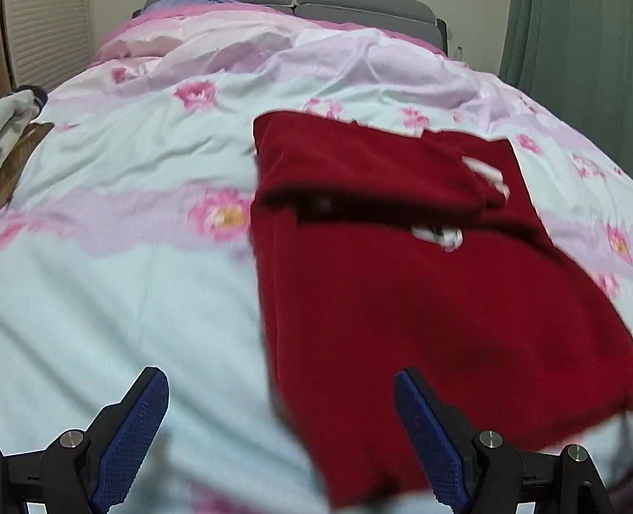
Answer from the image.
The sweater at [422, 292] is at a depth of 22.3 cm.
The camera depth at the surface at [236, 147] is 38.2 cm.
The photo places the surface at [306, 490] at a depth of 11.8 cm.
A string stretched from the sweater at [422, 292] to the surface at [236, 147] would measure 27.8 cm.
